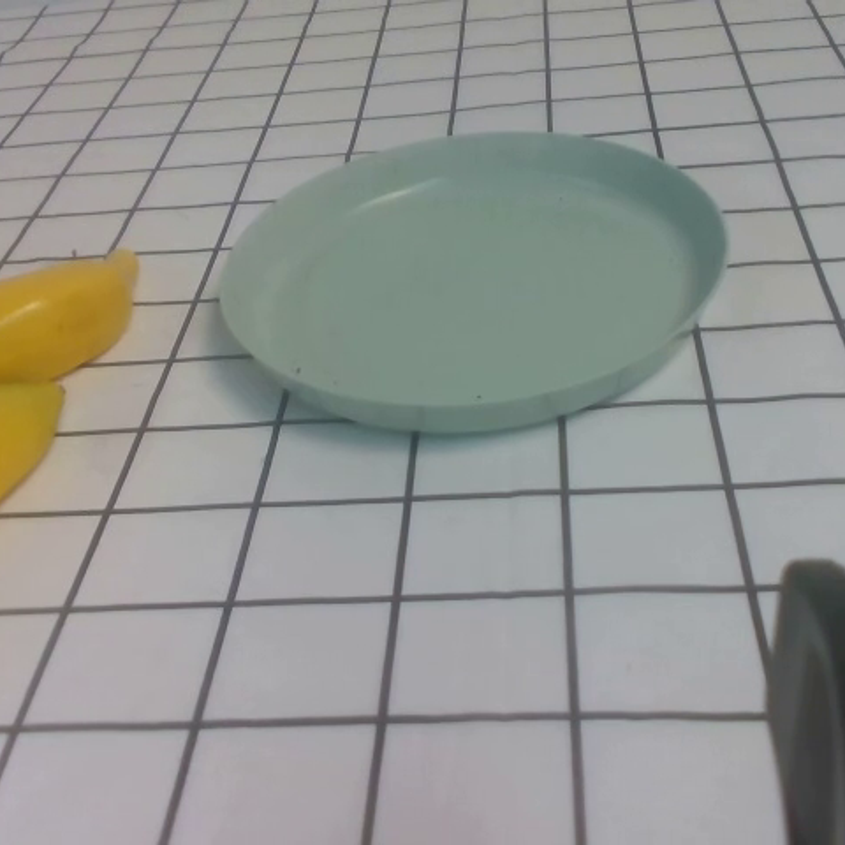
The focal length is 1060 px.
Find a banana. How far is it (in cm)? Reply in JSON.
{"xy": [30, 326], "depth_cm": 38.4}
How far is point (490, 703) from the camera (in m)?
0.276
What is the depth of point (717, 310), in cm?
40.2
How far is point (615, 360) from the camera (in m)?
0.376
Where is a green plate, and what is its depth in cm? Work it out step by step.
Location: (474, 282)
Endpoints: (222, 304), (724, 262)
Size in pixels = √((724 − 222)² + (304 − 262)²) = 504 px
Actual size ≈ 18.8 cm
Distance from the camera = focal length × actual size / size in pixels = 1060 × 18.8 / 504 = 39.5 cm
